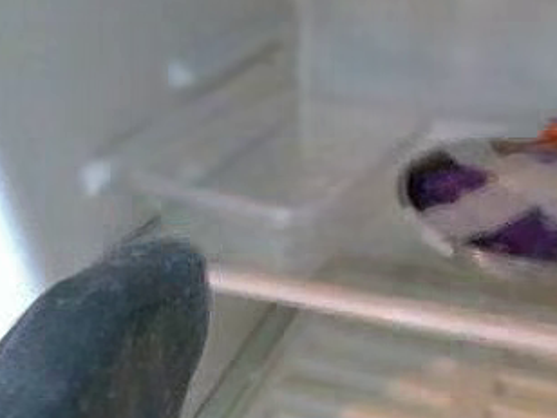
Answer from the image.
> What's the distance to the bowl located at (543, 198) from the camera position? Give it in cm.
38.3 cm
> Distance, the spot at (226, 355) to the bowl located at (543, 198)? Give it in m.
0.280 m
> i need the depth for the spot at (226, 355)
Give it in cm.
56.1 cm
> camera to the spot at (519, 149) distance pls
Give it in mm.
446 mm
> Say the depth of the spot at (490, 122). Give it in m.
0.541 m
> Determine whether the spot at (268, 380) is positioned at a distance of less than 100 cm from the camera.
yes
